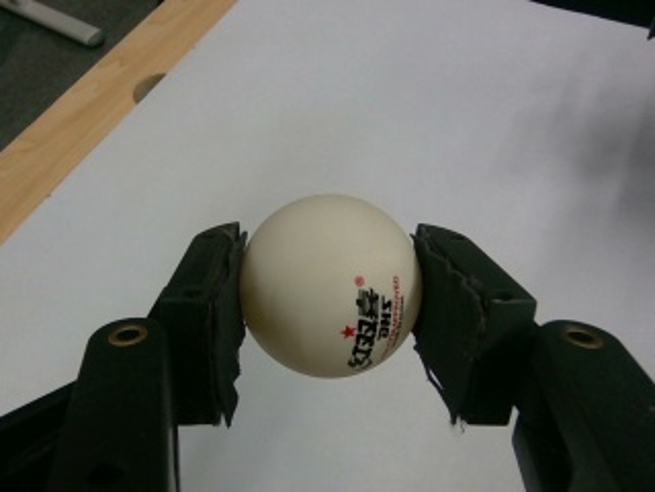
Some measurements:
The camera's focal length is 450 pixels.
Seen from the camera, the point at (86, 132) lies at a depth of 396 mm.
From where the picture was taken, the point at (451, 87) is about 400 mm away.
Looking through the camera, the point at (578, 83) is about 405 mm away.
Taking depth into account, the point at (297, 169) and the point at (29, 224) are 213 mm apart.
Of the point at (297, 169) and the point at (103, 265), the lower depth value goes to the point at (103, 265).
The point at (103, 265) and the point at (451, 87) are 323 mm apart.
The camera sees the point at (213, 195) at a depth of 339 mm.
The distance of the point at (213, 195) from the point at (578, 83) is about 328 mm.
